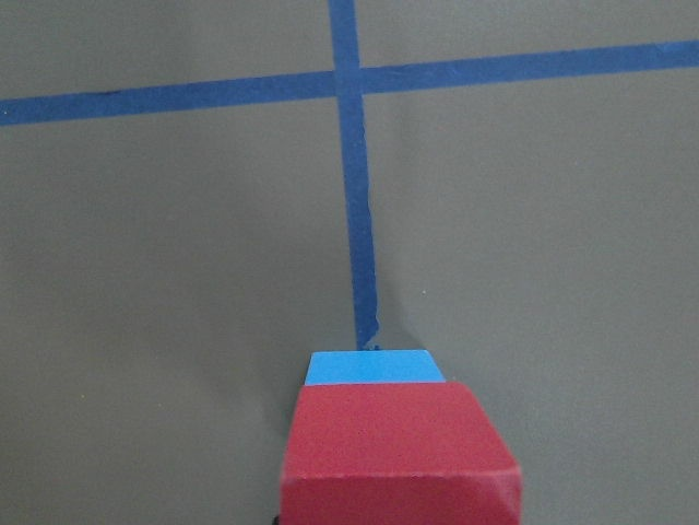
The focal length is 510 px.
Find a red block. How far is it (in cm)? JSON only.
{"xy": [398, 455], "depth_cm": 11.5}
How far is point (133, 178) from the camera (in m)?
0.203
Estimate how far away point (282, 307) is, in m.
0.208
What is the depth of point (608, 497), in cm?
21.6
